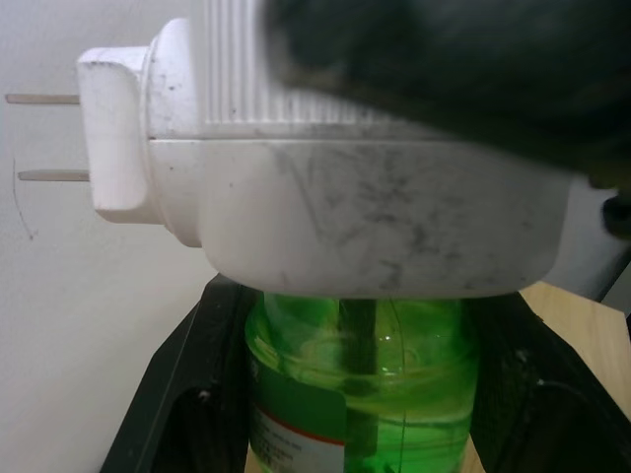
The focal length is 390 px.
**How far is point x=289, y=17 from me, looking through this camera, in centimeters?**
5.1 centimeters.

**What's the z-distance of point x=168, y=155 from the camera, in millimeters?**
57 millimeters.

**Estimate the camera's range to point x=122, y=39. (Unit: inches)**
11.8 inches.

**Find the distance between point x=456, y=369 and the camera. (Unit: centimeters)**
6.5 centimeters.

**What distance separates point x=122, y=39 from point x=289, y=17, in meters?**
0.315 meters.

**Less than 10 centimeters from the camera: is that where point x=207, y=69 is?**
Yes.

